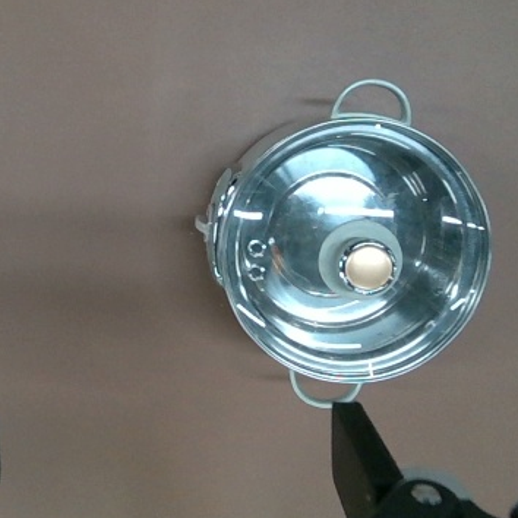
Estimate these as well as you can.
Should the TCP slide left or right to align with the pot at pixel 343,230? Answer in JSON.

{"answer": "right"}

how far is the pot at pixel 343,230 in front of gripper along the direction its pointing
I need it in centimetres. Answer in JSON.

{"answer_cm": 31.8}

